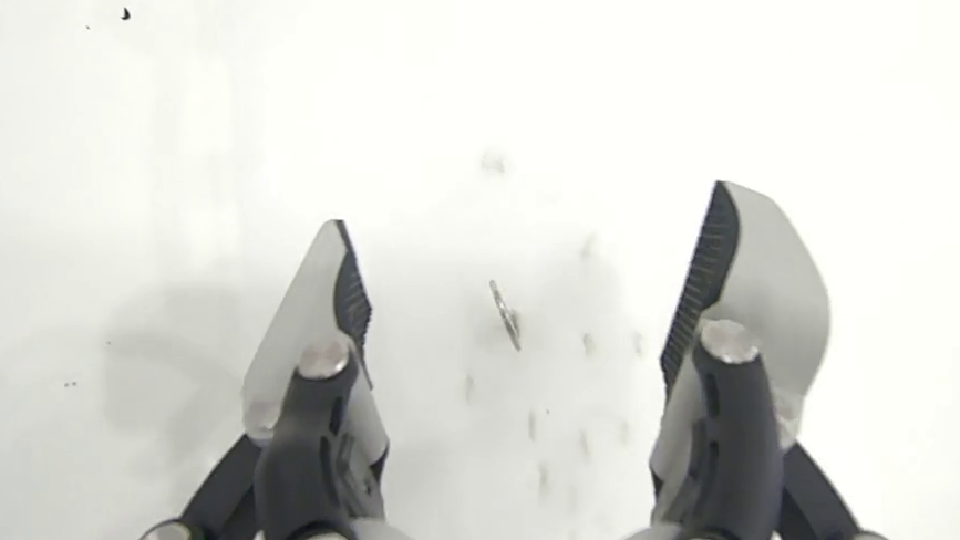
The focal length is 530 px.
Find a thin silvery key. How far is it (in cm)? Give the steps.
Location: (504, 314)
Edges: (493, 280), (521, 345)
Size in the image = √((521 − 493)² + (345 − 280)²) = 71 px
Real size ≈ 2.1 cm
Depth = focal length × real size / size in the image = 530 × 2.1 / 71 = 15.7 cm
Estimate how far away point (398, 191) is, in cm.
15.6
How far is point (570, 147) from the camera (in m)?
0.169
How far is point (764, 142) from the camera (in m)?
0.185
